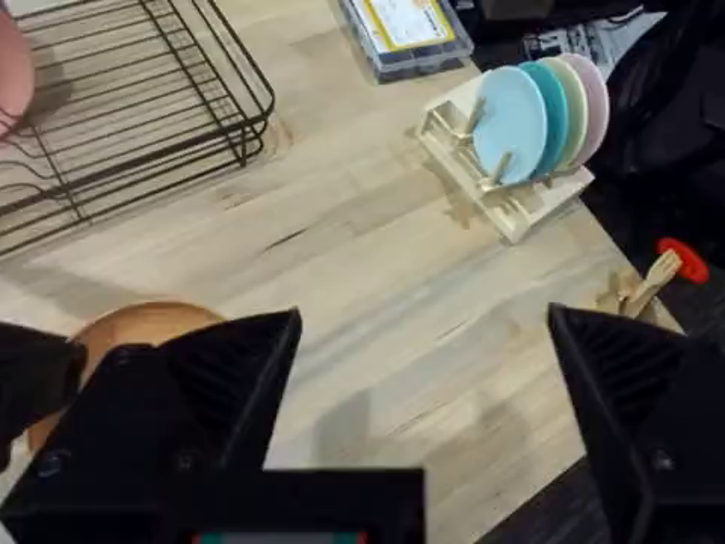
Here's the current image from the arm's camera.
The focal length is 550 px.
the plate at (139, 324) z distance from camera (m) ... 0.468
the surface at (21, 233) depth (m) ... 0.566
